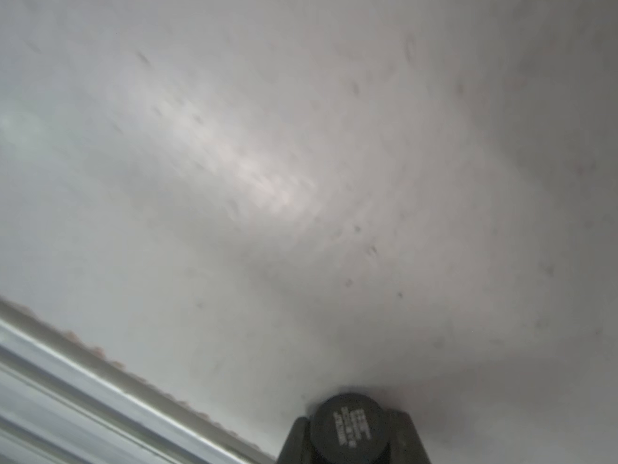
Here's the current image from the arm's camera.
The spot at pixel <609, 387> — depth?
Maybe 78 mm.
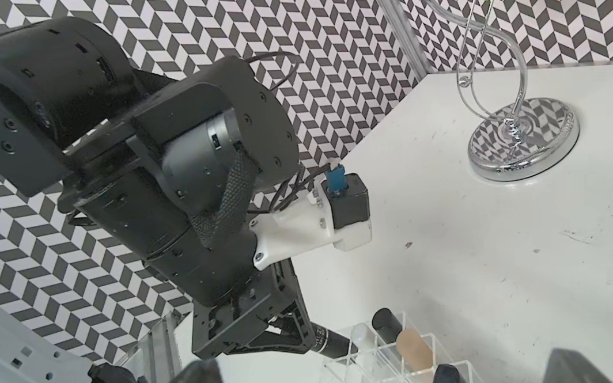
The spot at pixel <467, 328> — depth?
Maybe 359 mm.
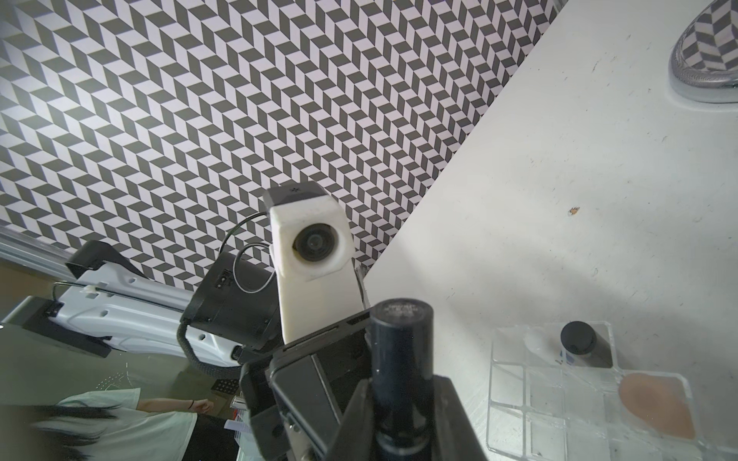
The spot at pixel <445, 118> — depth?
Maybe 569 mm.
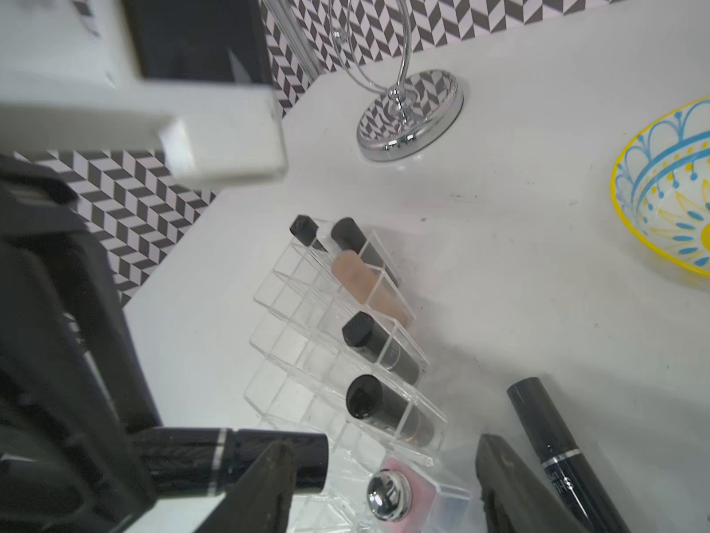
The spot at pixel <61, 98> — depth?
Maybe 66 mm.
